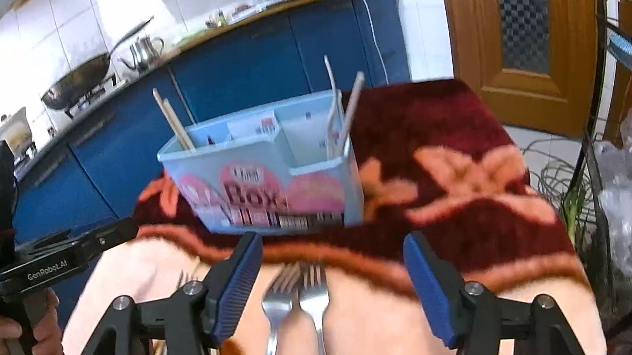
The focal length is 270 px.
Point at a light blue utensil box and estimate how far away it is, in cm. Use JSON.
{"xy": [259, 172], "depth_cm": 21.3}
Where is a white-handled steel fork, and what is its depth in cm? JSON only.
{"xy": [281, 296], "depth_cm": 18.1}
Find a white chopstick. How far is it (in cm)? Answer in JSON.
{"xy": [165, 105], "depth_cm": 25.1}
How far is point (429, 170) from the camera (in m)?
0.272
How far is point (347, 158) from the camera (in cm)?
21.3
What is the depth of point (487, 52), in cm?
106.4
